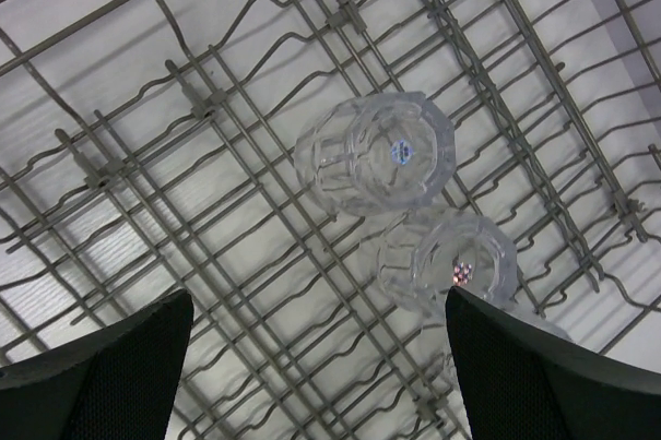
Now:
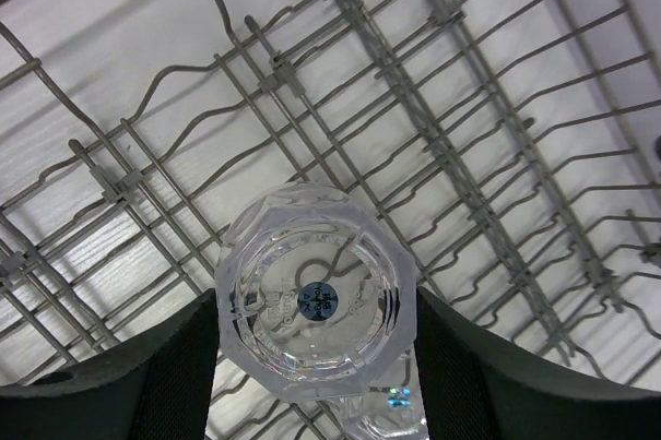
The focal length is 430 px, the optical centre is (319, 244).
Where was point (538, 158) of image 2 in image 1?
[568, 99]
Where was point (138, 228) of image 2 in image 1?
[220, 143]
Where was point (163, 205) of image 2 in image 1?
[243, 123]
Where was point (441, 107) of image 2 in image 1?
[483, 50]
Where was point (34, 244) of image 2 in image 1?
[132, 151]
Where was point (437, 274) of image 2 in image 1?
[479, 199]
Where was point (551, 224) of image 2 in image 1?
[580, 158]
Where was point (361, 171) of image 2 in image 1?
hidden
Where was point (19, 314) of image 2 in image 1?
[115, 215]
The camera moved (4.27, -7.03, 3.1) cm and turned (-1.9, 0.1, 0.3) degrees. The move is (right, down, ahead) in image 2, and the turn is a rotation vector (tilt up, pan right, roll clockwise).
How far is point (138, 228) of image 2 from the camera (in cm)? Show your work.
Match in image 1: (220, 143)
Lens distortion: small
Without the rotation = (220, 143) rotated by (1.9, -0.1, -0.3) degrees = (218, 128)
Disparity in y = 128 − 228 = -100 px
Pixels from centre = 128 − 244 = -116 px
Depth = (focal length × move down − pixels from centre × move ahead) / disparity = (430 × (-7.03) − (-116) × 3.1) / (-100) = (-3022.9 − (-359.6)) / (-100) = -2663.3 / (-100) = 26.6 cm
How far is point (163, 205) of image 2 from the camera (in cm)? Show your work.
Match in image 1: (243, 123)
Lens distortion: small
Without the rotation = (243, 123) rotated by (1.9, -0.1, -0.3) degrees = (241, 108)
Disparity in y = 108 − 205 = -97 px
Pixels from centre = 108 − 244 = -136 px
Depth = (focal length × move down − pixels from centre × move ahead) / disparity = (430 × (-7.03) − (-136) × 3.1) / (-97) = (-3022.9 − (-421.6)) / (-97) = -2601.3 / (-97) = 26.8 cm
